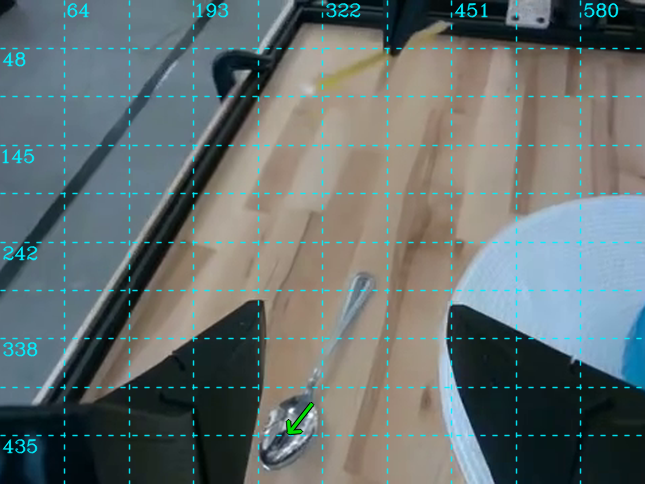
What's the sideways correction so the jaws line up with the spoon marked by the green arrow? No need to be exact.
Left by 4 cm.
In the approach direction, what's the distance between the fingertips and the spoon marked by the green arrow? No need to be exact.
17 cm.
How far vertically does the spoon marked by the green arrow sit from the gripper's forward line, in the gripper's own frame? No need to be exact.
Down by 19 cm.
